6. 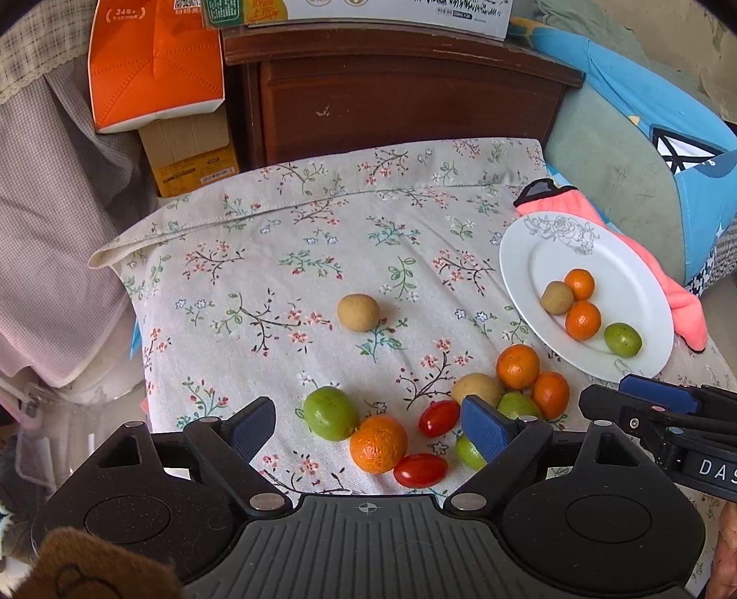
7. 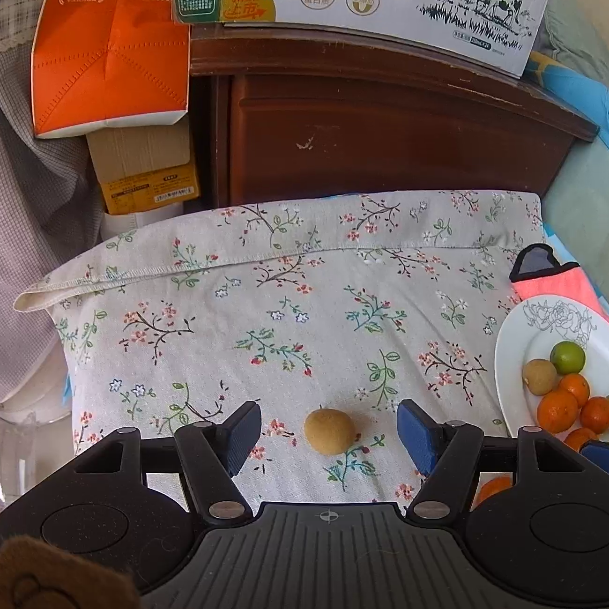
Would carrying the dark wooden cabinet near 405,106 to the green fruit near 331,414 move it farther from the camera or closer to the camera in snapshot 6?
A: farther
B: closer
B
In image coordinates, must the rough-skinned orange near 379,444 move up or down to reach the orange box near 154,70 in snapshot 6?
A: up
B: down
A
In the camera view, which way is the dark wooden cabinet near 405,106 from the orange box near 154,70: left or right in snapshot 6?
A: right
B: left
A
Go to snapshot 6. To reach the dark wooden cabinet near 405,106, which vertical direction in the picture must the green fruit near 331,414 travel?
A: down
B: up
B
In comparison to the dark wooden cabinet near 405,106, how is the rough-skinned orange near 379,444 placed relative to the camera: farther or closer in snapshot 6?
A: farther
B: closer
B
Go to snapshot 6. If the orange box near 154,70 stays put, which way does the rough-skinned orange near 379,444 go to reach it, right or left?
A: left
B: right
A
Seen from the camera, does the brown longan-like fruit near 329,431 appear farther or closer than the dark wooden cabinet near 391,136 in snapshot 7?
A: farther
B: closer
B
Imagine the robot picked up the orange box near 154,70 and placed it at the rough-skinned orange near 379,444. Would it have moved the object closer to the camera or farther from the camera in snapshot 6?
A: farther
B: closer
B
